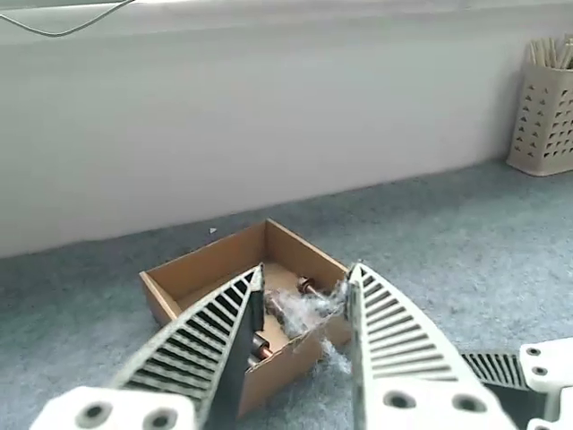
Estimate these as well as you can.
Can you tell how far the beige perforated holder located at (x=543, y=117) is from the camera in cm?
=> 59.1 centimeters.
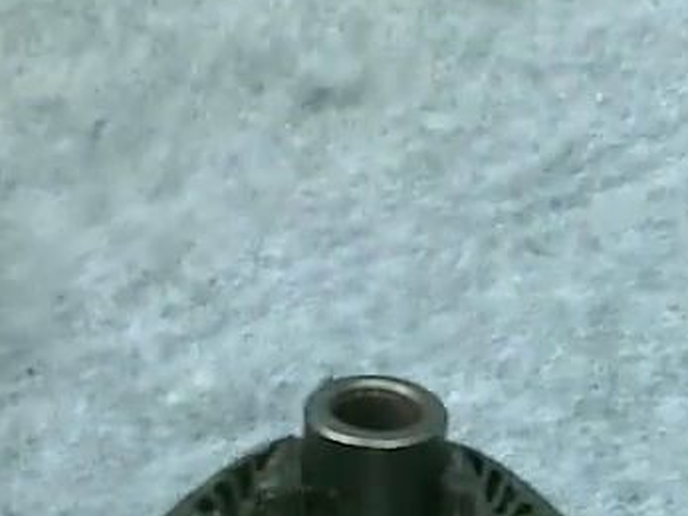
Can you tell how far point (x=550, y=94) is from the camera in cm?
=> 18.6 centimeters.
